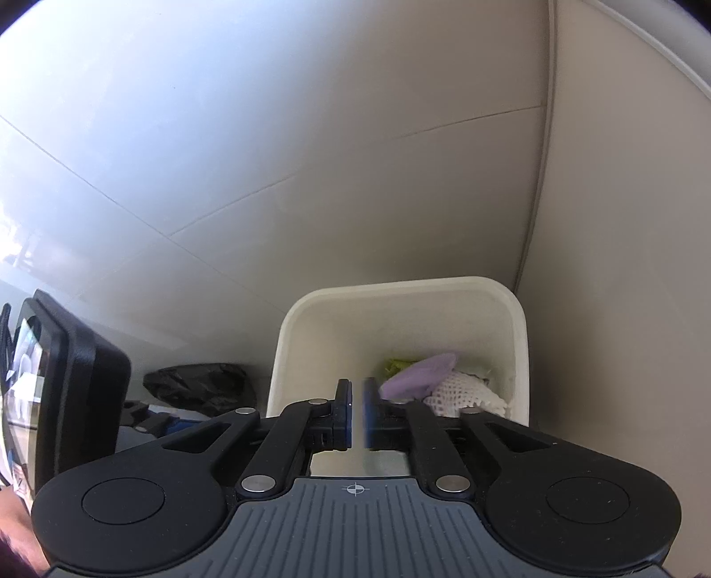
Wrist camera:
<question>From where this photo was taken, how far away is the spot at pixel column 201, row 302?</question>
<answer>35.0 centimeters.</answer>
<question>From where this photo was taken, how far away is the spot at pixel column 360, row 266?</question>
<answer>32.9 centimeters.</answer>
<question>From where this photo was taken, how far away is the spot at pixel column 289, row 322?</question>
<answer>27.4 centimeters.</answer>
